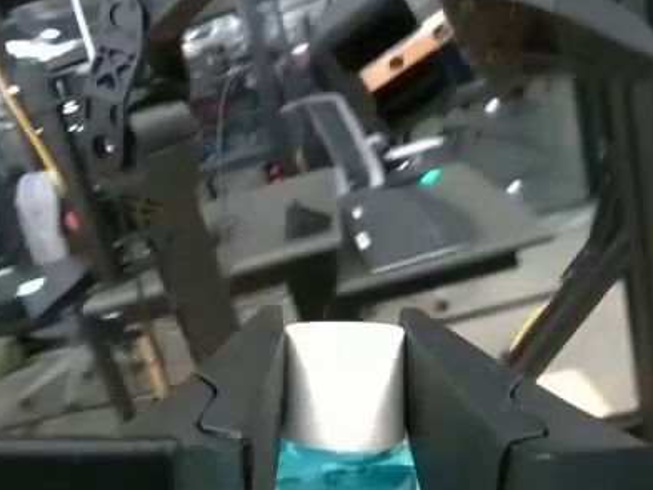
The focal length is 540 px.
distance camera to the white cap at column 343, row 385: 9.1cm
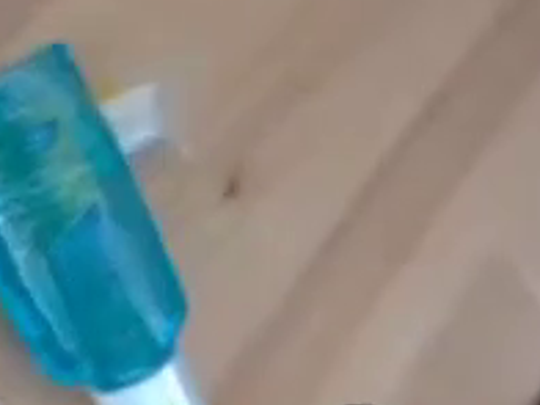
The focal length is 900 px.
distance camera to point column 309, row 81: 24.9cm
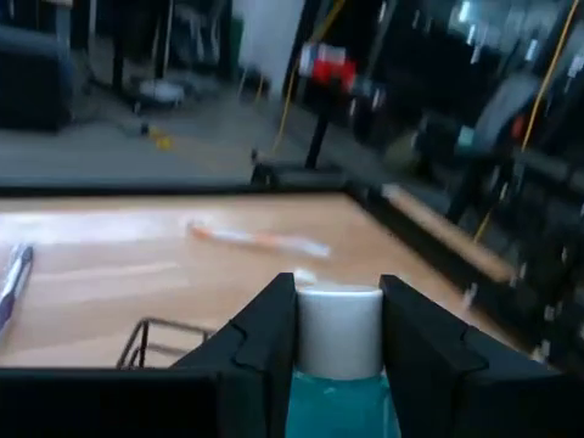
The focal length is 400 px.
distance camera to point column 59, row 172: 224.4cm
